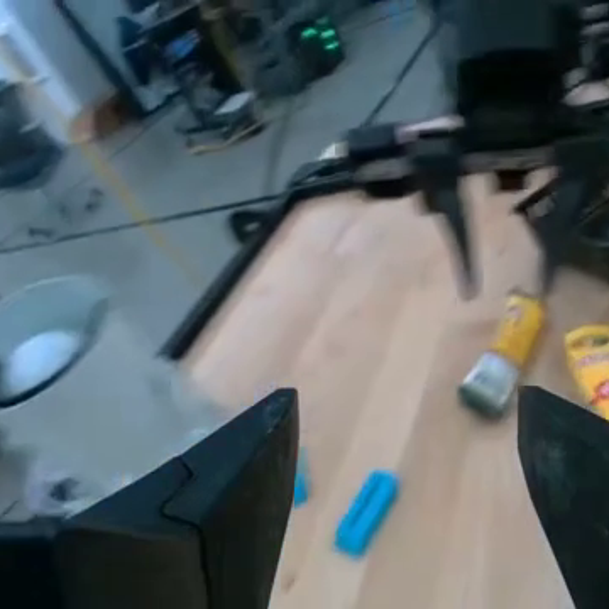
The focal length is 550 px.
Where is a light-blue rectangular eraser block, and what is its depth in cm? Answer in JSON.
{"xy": [369, 511], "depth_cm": 35.2}
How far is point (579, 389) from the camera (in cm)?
37.2
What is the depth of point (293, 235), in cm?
73.4
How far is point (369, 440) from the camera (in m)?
0.413
